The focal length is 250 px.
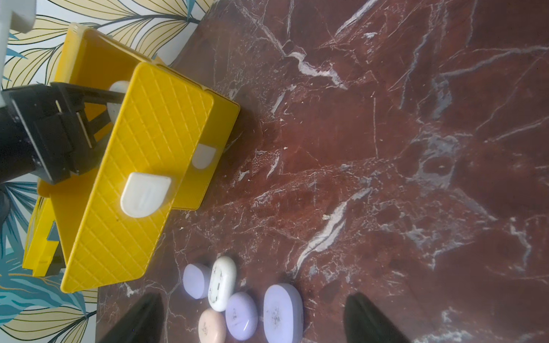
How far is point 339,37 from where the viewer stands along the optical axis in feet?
1.023

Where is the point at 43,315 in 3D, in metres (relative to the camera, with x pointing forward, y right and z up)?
(0.635, -0.629, -0.365)

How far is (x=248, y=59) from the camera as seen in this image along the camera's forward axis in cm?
41.9

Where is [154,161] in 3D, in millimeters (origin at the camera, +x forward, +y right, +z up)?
(194, -98, 8)

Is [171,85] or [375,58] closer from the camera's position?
[171,85]

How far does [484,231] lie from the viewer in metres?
0.204

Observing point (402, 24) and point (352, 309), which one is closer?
point (352, 309)

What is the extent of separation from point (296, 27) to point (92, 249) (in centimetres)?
35.3

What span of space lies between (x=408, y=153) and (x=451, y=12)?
4.95 inches

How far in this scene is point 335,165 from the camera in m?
0.288

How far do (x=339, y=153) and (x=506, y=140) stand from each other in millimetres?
131

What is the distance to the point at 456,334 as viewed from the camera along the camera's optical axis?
0.206 meters

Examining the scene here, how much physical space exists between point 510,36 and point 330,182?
18.2cm

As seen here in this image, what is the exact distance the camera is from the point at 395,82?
0.262 meters

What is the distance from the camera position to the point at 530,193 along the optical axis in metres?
0.193

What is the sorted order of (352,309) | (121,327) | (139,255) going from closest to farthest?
1. (121,327)
2. (352,309)
3. (139,255)

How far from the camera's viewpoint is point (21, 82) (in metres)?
0.568

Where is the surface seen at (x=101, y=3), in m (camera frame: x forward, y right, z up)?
(0.497, -0.376, 0.342)

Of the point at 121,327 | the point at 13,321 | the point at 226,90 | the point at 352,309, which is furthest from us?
the point at 13,321

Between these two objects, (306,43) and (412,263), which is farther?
(306,43)

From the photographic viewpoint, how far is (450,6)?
24.2 cm

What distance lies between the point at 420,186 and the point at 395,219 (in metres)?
0.035

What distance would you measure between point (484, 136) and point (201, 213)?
38.0 cm
